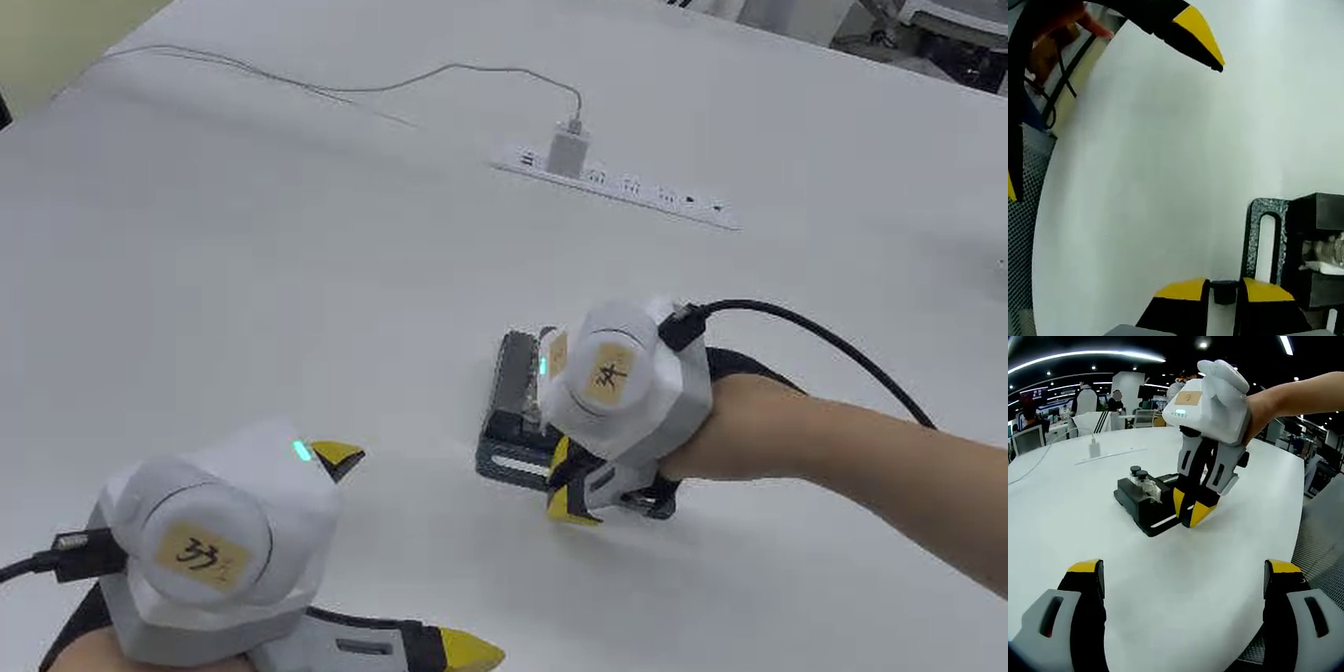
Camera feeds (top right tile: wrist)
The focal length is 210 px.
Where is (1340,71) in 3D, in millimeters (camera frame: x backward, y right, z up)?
(-163, 175, 114)

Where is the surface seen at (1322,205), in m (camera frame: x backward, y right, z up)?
(-0.086, 0.073, -0.019)

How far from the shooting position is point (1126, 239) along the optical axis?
0.466 ft

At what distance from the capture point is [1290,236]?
0.363 ft

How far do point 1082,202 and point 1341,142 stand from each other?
0.727 ft

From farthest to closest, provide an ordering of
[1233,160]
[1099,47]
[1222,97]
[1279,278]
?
1. [1099,47]
2. [1222,97]
3. [1233,160]
4. [1279,278]

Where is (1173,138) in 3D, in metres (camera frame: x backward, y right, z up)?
(-0.163, -0.002, 0.023)

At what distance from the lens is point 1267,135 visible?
15.0 centimetres

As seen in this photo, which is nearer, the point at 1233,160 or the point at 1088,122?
the point at 1233,160

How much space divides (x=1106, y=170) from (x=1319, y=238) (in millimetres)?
156

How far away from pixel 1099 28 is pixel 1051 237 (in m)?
0.187

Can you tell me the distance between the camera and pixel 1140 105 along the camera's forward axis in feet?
0.593

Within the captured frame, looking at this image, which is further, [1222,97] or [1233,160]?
[1222,97]

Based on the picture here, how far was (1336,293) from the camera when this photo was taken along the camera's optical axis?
0.221ft

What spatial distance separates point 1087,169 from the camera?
0.551ft

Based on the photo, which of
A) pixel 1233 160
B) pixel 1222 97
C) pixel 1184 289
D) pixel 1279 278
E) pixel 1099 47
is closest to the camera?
pixel 1184 289

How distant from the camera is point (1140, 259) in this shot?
0.444 ft

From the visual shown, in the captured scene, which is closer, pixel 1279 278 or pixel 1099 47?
pixel 1279 278

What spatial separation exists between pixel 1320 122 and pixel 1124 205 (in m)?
0.174

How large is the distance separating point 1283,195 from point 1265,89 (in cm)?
9.7

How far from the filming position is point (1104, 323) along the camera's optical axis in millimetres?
123

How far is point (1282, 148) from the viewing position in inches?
5.70

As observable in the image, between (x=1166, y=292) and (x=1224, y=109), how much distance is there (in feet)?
0.458
